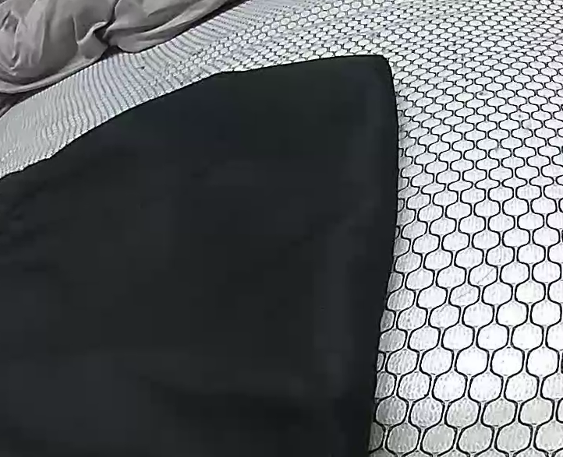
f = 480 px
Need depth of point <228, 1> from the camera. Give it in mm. 572 mm
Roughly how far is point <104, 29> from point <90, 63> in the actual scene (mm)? 76 mm
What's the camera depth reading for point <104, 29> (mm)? 647 mm
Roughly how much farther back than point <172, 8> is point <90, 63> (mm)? 120 mm
